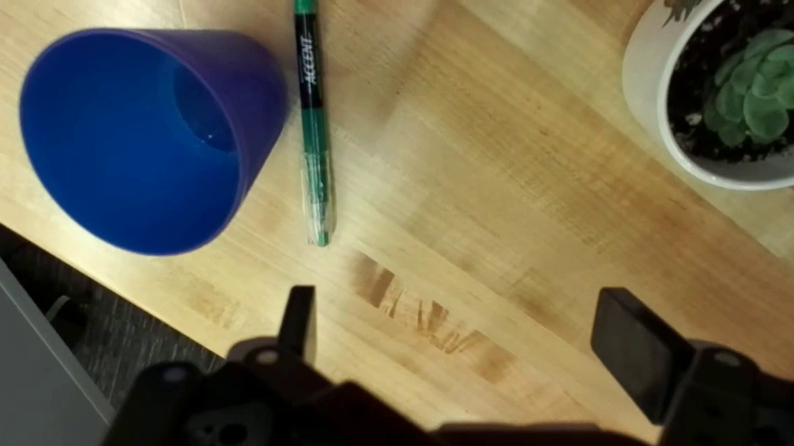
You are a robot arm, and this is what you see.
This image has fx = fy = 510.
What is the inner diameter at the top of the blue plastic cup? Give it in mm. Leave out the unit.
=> 76
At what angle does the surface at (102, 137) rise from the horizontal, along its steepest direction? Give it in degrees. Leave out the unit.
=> 87
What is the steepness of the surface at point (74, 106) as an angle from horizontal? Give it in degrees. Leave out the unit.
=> 84
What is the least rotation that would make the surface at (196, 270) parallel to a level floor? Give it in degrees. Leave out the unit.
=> 0
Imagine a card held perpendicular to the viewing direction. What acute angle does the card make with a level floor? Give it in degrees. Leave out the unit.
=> 26
